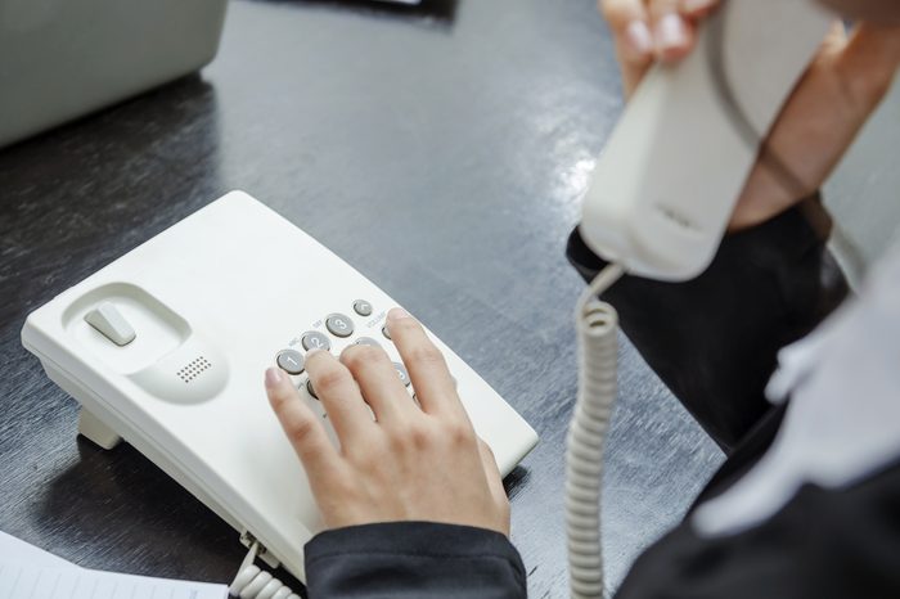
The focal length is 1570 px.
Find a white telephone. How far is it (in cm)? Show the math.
Position in the image: (215, 357)
Opposite edges: (34, 311), (527, 450)
Size in the image = sqrt((527 - 34)^2 + (450 - 311)^2) = 512 px
Physical size ≈ 22.0 cm
Distance from the camera = focal length * physical size / size in the image = 1570 * 22.0 / 512 = 67.5 cm
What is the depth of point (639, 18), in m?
0.621
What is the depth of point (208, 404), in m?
0.654
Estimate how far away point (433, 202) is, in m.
0.844
